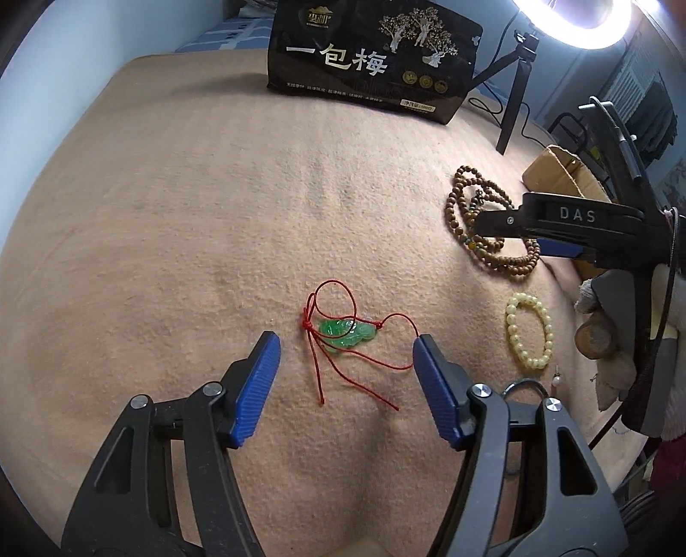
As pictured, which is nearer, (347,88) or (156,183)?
(156,183)

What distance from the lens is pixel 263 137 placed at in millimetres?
195

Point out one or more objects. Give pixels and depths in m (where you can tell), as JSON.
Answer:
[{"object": "ring light", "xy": [575, 21]}, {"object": "pale yellow bead bracelet", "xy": [529, 330]}, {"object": "small earring", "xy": [556, 381], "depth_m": 0.143}, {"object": "tangled red cord", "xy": [308, 325]}, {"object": "green jade pendant", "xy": [349, 338], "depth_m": 0.136}, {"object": "black snack bag", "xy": [368, 59], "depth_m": 0.221}]

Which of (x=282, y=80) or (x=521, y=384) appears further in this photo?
(x=282, y=80)

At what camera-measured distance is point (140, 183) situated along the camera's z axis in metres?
0.148

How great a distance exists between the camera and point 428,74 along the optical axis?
0.233 meters

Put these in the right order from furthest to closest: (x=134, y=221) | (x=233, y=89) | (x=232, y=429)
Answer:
(x=233, y=89)
(x=134, y=221)
(x=232, y=429)

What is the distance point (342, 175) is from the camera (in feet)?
0.629

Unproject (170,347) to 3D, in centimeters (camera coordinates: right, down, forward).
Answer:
(-8.9, 4.0, 11.1)

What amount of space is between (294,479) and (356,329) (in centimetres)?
8.7

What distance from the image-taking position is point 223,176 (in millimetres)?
167

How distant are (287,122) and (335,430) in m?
0.242

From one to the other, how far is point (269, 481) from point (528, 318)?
20.7 centimetres

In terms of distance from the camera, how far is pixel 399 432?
118 millimetres

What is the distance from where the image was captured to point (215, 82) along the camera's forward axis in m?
0.233

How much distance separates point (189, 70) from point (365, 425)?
443 mm

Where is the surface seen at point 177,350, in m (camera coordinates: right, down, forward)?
(-0.084, 0.041, 0.111)

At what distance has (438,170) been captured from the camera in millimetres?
227
